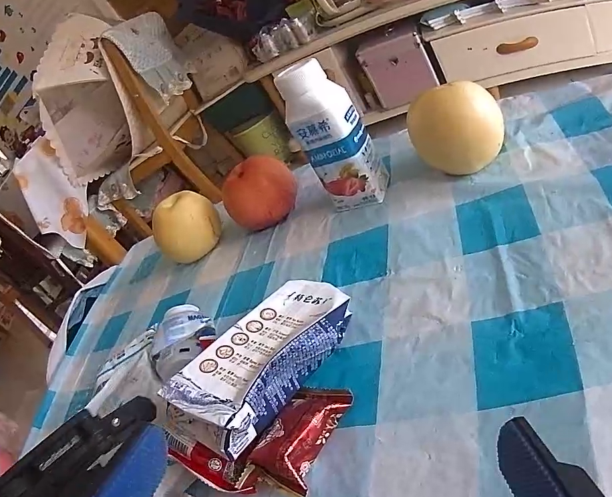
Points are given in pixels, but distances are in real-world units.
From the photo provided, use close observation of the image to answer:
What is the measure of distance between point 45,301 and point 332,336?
184.0 cm

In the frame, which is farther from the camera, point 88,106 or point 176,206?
point 88,106

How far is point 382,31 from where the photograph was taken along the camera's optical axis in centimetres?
127.4

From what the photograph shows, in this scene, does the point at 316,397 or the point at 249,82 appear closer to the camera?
the point at 316,397

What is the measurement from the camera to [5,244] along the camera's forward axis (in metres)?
1.254

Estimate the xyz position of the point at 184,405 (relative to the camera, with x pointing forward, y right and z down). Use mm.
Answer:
(200, -66, 81)

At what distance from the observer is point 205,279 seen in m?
0.427

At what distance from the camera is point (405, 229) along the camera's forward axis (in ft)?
1.027

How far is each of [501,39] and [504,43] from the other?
0.014 metres

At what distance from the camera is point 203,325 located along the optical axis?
312 millimetres

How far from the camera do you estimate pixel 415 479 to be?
0.560ft

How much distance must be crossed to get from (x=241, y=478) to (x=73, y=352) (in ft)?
1.372

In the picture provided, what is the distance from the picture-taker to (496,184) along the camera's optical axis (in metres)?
0.295

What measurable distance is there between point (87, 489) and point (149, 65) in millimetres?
1532

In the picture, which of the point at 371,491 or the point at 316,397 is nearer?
the point at 371,491

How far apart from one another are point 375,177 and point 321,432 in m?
0.226

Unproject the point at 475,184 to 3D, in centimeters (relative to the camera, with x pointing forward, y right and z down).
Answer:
(30.8, 13.3, -5.4)

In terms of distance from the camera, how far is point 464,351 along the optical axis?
0.687ft

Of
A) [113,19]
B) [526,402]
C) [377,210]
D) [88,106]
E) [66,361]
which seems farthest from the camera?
[113,19]

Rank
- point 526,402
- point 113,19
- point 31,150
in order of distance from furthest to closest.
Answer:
point 113,19 > point 31,150 > point 526,402

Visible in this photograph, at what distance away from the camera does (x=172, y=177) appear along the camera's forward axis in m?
2.074

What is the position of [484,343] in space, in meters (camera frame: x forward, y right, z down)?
(0.206, 0.097, 0.050)

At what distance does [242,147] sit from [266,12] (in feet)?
1.965
